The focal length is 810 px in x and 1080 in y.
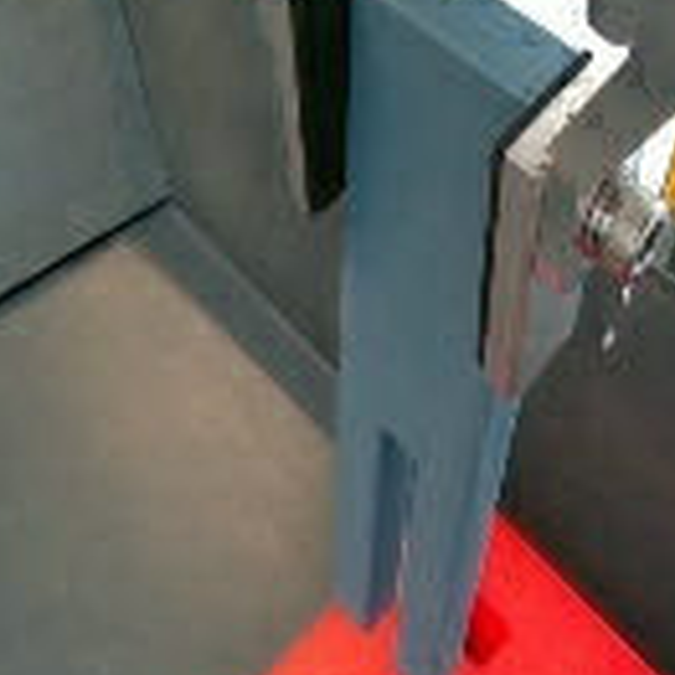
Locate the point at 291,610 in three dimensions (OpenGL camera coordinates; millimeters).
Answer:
(-24, -108, -418)

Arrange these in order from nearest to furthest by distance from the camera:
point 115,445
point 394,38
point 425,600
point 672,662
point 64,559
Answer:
point 394,38
point 425,600
point 672,662
point 64,559
point 115,445

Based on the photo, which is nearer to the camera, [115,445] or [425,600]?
[425,600]

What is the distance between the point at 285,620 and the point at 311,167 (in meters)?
0.300

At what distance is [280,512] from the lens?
1.485 feet

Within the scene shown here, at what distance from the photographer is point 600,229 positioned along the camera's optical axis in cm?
10.5

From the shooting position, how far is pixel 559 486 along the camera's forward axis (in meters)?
0.423

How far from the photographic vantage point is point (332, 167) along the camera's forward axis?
151mm

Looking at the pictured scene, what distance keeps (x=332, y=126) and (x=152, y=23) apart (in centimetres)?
46.2

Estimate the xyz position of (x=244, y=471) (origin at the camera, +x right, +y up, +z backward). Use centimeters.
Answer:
(-5.3, -5.9, -46.7)

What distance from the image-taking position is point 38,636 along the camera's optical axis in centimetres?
39.9

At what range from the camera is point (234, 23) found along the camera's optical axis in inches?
20.18

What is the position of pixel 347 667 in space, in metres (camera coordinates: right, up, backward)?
(0.005, -0.110, -0.349)

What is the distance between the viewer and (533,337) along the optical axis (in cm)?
12.4

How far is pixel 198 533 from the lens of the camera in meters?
0.440

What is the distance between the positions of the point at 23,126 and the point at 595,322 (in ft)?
1.240

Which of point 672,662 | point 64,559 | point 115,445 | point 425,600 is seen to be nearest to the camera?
point 425,600

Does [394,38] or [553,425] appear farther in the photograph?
[553,425]

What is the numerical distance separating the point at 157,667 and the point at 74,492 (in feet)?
0.319

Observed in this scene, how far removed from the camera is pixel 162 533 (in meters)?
0.438

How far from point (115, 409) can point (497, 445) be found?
36.5cm

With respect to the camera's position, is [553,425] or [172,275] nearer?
[553,425]
